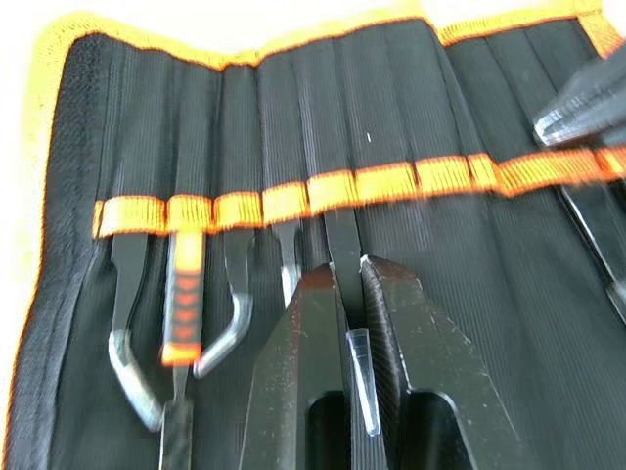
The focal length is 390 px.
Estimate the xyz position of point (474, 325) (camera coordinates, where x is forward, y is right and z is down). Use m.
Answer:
(0.094, 0.040, 0.023)

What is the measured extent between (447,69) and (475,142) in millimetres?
31

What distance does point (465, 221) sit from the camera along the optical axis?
10.5 cm

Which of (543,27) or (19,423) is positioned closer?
(19,423)

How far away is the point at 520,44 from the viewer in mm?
134

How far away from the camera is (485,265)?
101 millimetres

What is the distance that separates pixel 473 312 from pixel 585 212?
1.76 inches

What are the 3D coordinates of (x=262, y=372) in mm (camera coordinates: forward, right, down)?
(62, -8, 23)

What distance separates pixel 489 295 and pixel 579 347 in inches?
1.01

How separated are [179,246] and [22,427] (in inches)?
2.18

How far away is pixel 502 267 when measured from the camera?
0.102 metres

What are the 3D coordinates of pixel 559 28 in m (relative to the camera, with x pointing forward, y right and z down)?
(0.131, 0.085, -0.070)

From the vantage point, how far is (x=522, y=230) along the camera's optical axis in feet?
0.355

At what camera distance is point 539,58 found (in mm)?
132

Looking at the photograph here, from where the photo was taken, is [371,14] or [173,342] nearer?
[173,342]

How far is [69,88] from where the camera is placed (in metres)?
0.121

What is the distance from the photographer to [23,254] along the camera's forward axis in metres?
0.105

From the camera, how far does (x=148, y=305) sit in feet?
0.341

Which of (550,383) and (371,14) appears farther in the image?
(371,14)

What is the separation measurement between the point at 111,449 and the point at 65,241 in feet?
0.190

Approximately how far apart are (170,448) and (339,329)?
0.055 metres
